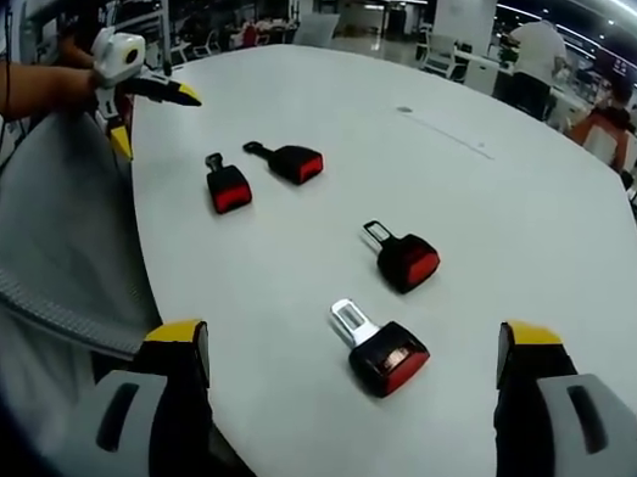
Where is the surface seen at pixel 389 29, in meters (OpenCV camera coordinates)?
(1.555, -4.888, 4.435)

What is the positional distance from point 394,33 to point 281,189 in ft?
21.130

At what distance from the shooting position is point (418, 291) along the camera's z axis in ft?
0.819

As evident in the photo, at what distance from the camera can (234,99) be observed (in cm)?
64.0

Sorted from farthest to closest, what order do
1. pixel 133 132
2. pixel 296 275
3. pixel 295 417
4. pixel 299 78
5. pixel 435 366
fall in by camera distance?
pixel 299 78 → pixel 133 132 → pixel 296 275 → pixel 435 366 → pixel 295 417

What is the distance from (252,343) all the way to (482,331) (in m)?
0.222

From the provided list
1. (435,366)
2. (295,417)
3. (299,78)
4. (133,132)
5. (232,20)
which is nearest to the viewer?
(295,417)

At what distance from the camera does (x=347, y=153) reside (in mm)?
437

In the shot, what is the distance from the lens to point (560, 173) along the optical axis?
0.470 m

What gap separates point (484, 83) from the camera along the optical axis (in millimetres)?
2508

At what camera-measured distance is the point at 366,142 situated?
1.545 feet

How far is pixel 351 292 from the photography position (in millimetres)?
250

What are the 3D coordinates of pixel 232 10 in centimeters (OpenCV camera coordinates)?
(-188.6, -445.4, 341.8)

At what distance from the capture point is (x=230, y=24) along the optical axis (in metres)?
3.622

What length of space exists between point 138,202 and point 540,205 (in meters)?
0.715

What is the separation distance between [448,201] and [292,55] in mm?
1325

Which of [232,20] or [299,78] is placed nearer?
[299,78]

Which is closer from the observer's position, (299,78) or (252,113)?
(252,113)

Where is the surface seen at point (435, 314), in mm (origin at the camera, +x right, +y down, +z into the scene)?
(113, 77, 229)

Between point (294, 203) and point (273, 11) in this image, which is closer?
point (294, 203)

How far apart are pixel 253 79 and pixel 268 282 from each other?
2.742 ft

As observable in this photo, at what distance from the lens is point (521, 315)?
216 millimetres

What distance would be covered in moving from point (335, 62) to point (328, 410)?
1.295 metres
